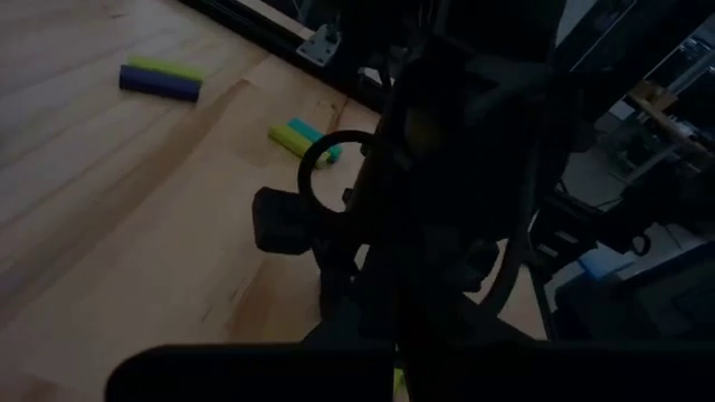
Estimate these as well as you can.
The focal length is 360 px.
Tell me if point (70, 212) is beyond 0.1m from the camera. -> Yes.
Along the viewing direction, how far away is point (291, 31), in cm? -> It's 62.5cm away.
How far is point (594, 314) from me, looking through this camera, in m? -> Point (594, 314) sits about 1.007m away.
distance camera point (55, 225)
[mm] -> 253mm, roughly.
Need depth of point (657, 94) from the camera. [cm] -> Close to 441.0cm.
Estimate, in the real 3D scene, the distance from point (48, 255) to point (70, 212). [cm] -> I'd say 3.8cm.
